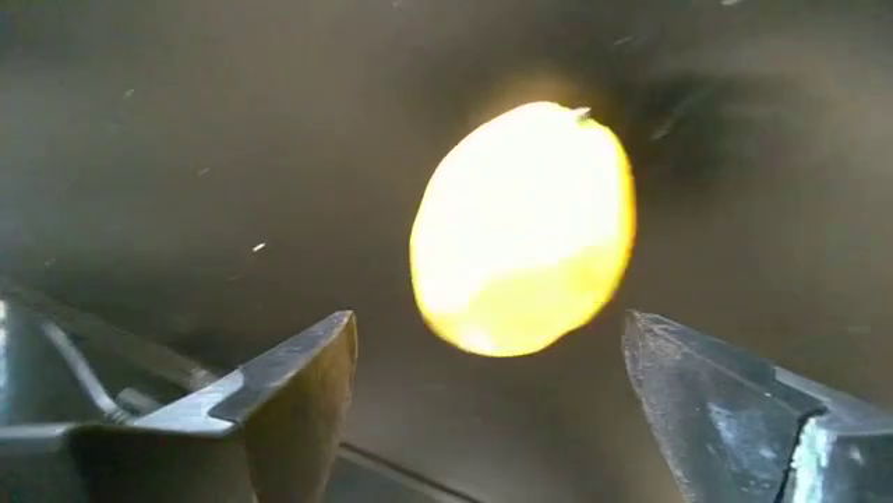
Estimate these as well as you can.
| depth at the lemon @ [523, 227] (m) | 0.114 |
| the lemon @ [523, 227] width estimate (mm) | 61 |
